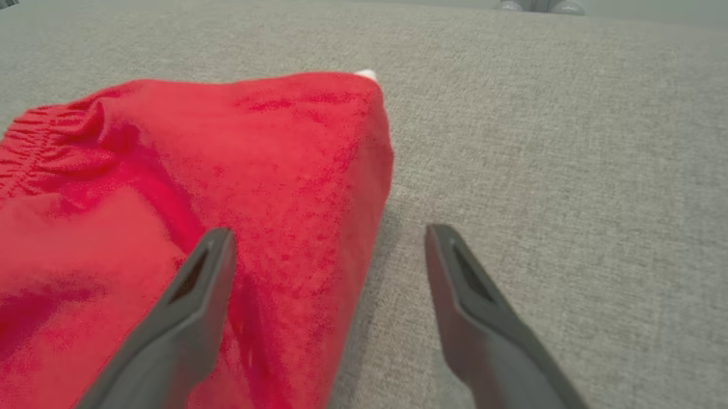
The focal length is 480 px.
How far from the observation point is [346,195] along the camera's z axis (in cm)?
11.9

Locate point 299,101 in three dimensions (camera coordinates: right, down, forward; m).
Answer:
(-0.018, -0.029, 0.132)

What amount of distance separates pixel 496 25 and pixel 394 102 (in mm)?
109

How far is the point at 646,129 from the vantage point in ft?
0.66

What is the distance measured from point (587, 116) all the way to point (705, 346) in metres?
0.11

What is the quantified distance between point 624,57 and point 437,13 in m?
0.12

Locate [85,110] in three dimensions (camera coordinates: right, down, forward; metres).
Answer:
(-0.096, -0.032, 0.154)

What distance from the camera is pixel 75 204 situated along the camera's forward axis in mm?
130

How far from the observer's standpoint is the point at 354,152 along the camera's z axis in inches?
4.83

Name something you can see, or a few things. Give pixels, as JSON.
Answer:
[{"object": "red cloth", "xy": [129, 241]}]

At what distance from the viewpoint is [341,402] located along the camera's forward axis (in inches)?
5.21

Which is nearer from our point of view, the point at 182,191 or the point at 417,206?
the point at 182,191

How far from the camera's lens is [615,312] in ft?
0.48

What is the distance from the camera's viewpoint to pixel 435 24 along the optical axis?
297mm

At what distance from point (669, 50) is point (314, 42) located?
188mm

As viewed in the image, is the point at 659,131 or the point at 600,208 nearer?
the point at 600,208

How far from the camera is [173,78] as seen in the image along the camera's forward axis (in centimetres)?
26.8

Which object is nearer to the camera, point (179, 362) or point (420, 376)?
point (179, 362)
